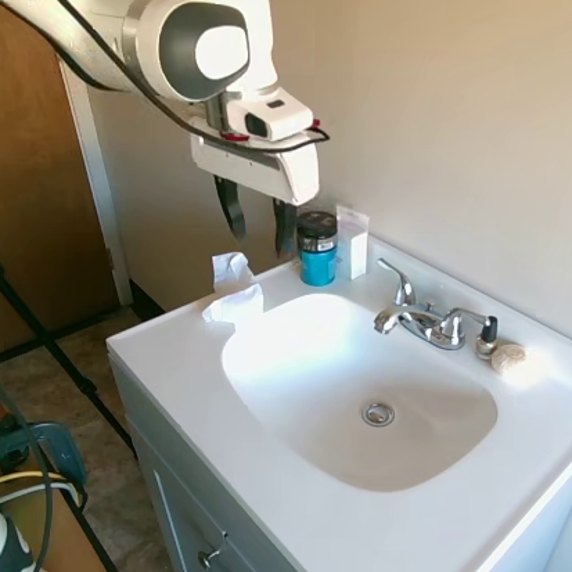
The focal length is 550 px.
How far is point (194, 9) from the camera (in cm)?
49.3
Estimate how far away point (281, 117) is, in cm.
59.9
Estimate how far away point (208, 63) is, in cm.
51.0
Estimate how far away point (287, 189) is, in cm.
63.7
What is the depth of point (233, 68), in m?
0.537
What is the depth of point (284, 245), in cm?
71.7
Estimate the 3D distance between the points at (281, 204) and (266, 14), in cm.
20.6
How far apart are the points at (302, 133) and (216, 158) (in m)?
0.137
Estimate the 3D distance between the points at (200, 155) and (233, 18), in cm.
23.1
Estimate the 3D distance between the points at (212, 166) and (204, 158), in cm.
1.7
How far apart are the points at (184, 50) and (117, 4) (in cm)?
8.9
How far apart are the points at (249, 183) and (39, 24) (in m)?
0.262
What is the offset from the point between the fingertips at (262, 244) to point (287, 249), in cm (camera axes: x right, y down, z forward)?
3.8, 1.0, -2.9
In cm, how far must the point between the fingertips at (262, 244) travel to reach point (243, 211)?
5.4
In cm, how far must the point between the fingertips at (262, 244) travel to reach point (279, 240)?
5.7
